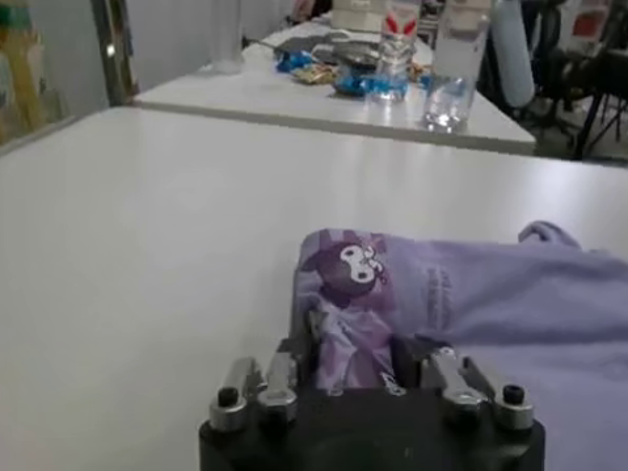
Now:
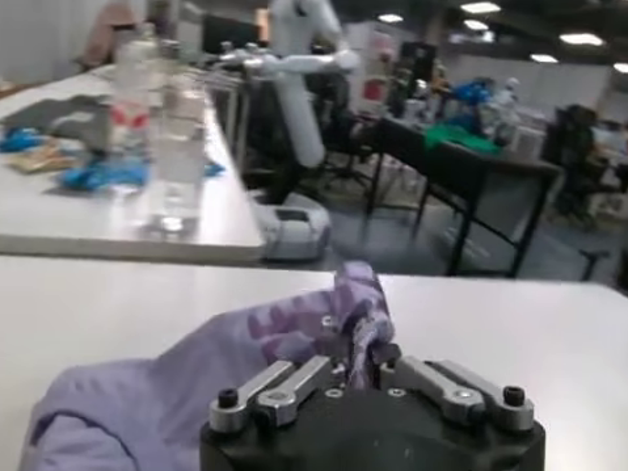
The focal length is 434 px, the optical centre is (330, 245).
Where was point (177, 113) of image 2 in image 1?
[466, 4]
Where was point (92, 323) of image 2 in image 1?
[415, 177]
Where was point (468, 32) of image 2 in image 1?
out of view
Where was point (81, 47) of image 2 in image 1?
[289, 8]
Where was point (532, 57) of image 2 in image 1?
out of view
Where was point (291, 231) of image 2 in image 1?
hidden
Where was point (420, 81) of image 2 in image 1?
out of view
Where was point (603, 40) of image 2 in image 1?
out of view
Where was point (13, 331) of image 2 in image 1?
[360, 175]
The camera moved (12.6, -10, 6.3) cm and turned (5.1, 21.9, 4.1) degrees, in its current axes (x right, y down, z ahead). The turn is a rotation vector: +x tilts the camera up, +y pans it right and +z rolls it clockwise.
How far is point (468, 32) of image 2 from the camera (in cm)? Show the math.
In image 1: out of view, so can't triangulate
Estimated depth ~ 631.4 cm
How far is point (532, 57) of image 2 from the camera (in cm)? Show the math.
In image 1: out of view, so can't triangulate
Estimated depth ~ 625.8 cm
